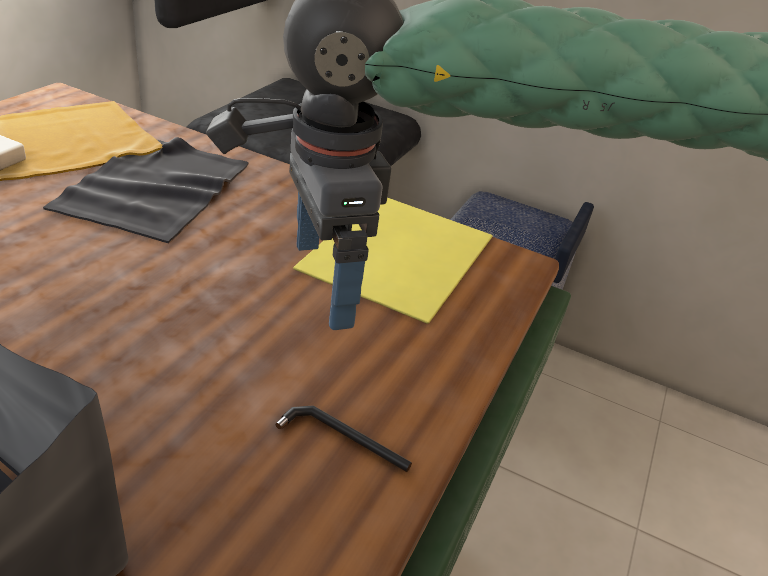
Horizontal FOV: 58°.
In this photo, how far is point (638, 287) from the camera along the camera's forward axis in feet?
6.324

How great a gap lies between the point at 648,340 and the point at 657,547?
2.035ft

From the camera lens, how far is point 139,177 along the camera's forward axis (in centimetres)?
116.0

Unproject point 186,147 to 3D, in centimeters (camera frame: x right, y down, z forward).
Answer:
(-36.0, -25.6, 125.5)

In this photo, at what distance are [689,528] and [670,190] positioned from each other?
32.73 inches

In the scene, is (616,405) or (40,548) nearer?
(40,548)

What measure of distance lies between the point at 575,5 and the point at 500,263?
87.8 centimetres

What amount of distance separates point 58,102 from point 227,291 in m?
0.698

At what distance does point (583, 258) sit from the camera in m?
1.958

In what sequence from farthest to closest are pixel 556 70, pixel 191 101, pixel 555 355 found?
pixel 191 101
pixel 555 355
pixel 556 70

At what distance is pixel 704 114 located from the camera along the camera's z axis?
1.595ft

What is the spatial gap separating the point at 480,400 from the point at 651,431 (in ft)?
4.059

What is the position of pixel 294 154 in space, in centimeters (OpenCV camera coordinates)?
(-7.5, -11.3, 58.0)

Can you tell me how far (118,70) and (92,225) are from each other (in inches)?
56.88

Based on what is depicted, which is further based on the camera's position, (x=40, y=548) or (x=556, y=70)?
(x=40, y=548)

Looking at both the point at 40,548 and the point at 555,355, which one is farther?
the point at 555,355

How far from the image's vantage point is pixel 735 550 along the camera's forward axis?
1.609m

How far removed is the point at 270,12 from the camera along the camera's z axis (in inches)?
79.18

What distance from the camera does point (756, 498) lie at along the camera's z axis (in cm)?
174.4

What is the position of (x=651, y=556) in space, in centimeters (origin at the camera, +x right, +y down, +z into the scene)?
(60.9, 61.1, 156.6)

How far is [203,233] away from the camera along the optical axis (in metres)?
1.057

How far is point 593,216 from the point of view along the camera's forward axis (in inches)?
74.12

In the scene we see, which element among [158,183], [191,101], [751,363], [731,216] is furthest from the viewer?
[191,101]
